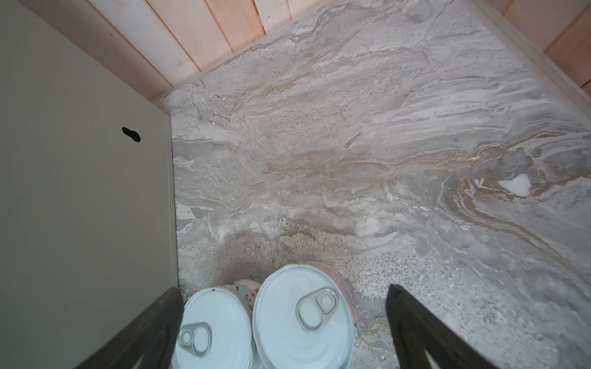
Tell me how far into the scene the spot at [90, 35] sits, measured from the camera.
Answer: 0.308 m
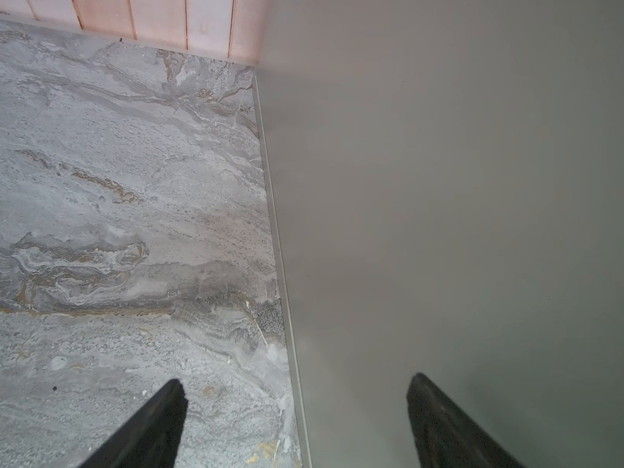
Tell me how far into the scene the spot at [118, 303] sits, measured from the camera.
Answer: 0.230 m
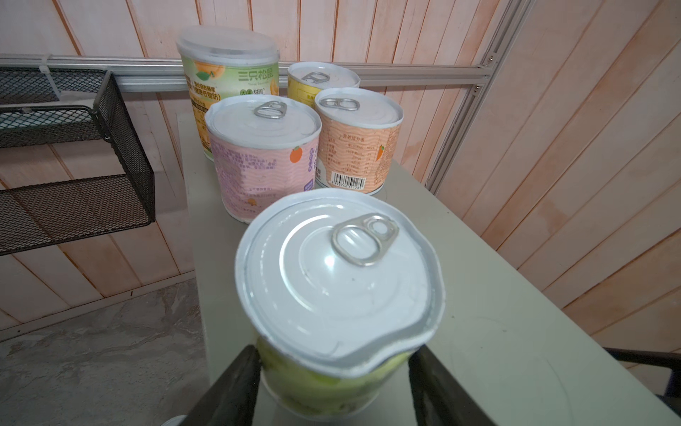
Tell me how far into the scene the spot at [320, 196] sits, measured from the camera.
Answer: 0.110 m
